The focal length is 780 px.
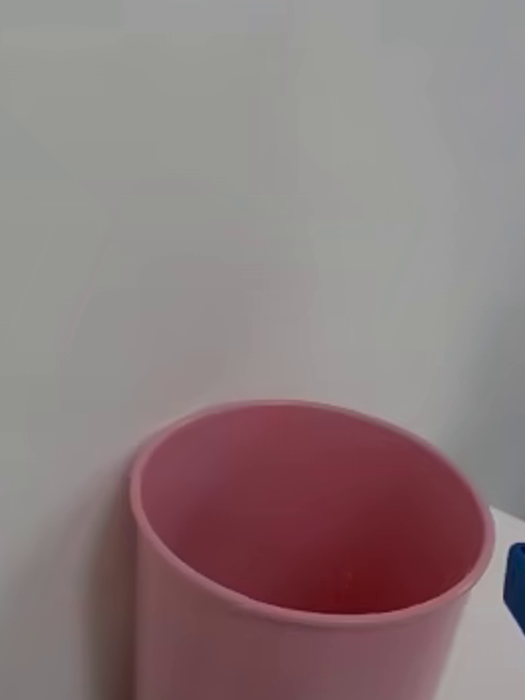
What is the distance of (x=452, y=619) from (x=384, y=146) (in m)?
0.285

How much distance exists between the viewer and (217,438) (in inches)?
16.47

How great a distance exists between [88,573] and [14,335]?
0.146 m

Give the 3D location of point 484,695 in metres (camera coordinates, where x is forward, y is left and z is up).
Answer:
(0.550, -0.154, -0.240)

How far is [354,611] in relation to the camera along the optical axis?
1.536ft

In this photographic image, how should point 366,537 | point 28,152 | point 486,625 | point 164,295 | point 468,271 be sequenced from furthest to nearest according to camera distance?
point 468,271 > point 486,625 > point 366,537 > point 164,295 > point 28,152

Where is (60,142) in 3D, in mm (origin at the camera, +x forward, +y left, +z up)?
(282, 74, 76)

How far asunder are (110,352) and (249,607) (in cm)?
12.4

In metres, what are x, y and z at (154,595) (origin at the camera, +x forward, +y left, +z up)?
(0.335, 0.047, -0.106)

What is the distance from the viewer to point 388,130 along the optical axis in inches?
18.93

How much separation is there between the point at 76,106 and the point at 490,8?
372mm

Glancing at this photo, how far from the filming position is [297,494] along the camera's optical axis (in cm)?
45.5

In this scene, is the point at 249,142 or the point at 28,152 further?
the point at 249,142

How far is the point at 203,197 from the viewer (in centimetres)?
35.9

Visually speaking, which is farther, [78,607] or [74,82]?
[78,607]

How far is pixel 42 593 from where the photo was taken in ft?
1.172

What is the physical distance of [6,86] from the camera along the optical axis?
257 mm

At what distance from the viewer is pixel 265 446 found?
43.7 cm

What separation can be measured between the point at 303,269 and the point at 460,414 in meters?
0.404

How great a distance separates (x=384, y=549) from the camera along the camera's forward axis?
44.2cm

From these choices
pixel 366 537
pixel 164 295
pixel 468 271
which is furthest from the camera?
pixel 468 271
